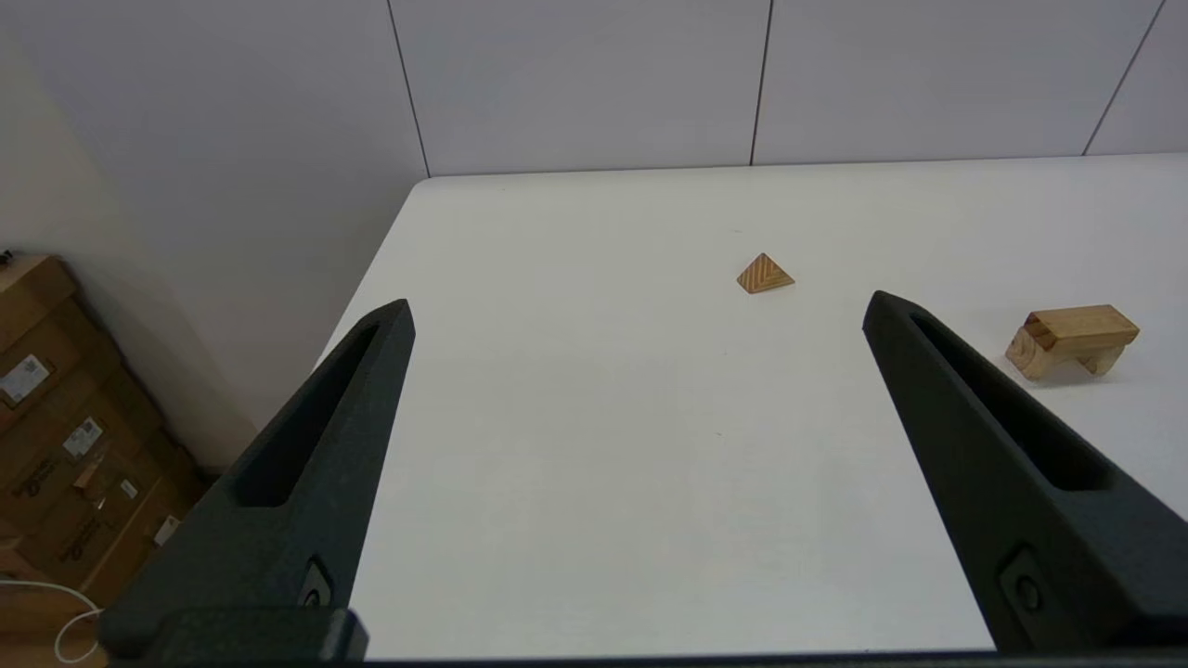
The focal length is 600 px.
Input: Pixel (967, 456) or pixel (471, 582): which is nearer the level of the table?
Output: Pixel (471, 582)
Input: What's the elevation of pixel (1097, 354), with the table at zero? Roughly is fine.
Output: Around 23 mm
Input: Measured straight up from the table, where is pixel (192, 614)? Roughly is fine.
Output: Around 263 mm
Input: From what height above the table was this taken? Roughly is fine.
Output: Around 323 mm
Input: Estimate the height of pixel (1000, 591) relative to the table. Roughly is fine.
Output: Around 239 mm
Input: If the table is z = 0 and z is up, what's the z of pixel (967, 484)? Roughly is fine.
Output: Around 244 mm
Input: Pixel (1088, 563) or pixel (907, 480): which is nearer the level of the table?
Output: Pixel (907, 480)
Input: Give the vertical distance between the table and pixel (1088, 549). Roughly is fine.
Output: Around 258 mm
